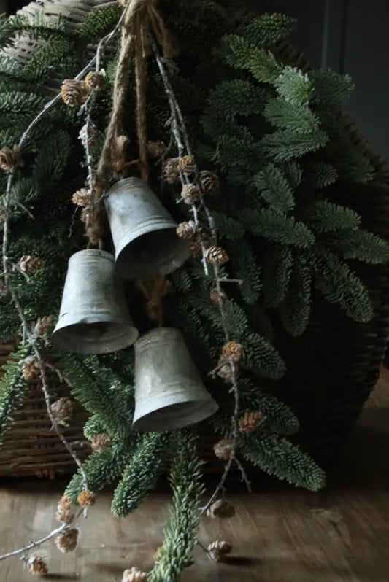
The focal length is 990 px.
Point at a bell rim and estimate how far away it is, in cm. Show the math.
Position in the image: (176, 418)
Endpoints: (132, 422), (218, 406)
Apparent size = √((218 - 132)² + (422 - 406)²) = 87 px
Real size ≈ 8.7 cm
Depth = focal length · real size / apparent size = 990 · 8.7 / 87 = 99.0 cm
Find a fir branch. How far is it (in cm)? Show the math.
Position in the image: (139, 474)
Endpoints: (117, 516), (160, 432)
Apparent size = √((160 - 117)² + (516 - 432)²) = 94 px
Real size ≈ 9.6 cm
Depth = focal length · real size / apparent size = 990 · 9.6 / 94 = 101.1 cm
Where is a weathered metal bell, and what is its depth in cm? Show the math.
Position in the image: (93, 307)
Endpoints: (90, 249), (95, 353)
Apparent size = √((95 - 90)² + (353 - 249)²) = 104 px
Real size ≈ 10.2 cm
Depth = focal length · real size / apparent size = 990 · 10.2 / 104 = 97.1 cm
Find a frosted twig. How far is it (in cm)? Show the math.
Position in the image: (180, 145)
Endpoints: (155, 43), (249, 488)
Apparent size = √((249 - 155)² + (488 - 43)²) = 455 px
Real size ≈ 46.4 cm
Depth = focal length · real size / apparent size = 990 · 46.4 / 455 = 101.0 cm
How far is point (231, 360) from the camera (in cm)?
96.7
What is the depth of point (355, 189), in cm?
111.4
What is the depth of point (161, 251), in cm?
99.7
